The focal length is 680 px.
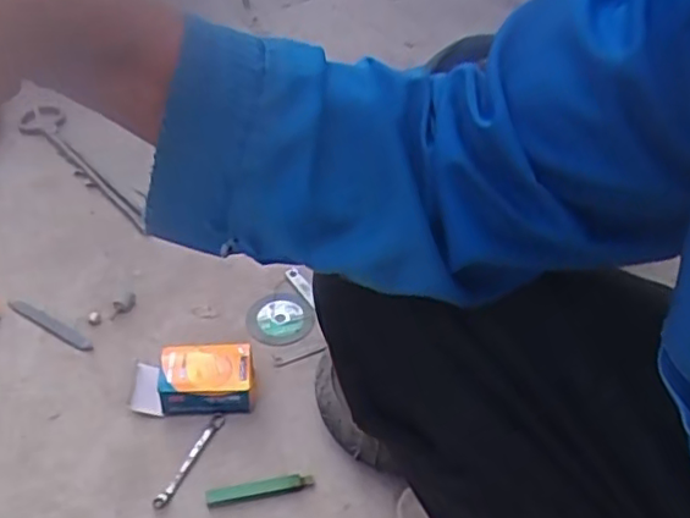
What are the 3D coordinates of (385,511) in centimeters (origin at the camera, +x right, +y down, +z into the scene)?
(4.5, 28.3, 76.5)

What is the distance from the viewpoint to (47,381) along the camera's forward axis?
91.8 cm

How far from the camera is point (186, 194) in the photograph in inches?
13.36

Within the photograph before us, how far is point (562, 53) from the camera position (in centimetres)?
30.7

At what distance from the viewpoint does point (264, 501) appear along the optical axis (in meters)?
0.781

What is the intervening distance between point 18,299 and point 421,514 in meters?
0.679

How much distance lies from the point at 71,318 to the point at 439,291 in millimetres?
784

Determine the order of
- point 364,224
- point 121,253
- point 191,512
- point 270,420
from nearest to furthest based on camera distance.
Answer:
point 364,224
point 191,512
point 270,420
point 121,253

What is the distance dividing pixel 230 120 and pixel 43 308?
832 millimetres

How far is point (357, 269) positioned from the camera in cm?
37.1

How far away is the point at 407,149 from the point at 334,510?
0.549 meters

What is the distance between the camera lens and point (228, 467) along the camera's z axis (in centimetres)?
81.8

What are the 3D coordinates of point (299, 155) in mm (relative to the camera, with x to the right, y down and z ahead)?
(-22, -49, 325)

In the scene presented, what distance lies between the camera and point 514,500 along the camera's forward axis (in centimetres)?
49.1

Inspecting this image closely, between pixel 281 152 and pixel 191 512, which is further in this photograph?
pixel 191 512

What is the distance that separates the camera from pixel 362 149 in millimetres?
337

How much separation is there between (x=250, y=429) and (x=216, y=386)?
0.069 meters

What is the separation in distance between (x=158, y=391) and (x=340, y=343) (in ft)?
1.608

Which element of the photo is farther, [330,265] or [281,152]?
[330,265]

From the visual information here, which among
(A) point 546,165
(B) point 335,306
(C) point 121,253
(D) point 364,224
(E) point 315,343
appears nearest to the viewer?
(A) point 546,165

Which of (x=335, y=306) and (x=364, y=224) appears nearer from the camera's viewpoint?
(x=364, y=224)

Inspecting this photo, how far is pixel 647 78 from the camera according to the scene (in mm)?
278

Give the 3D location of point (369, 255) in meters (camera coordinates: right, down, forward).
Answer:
(0.013, -0.002, 0.366)
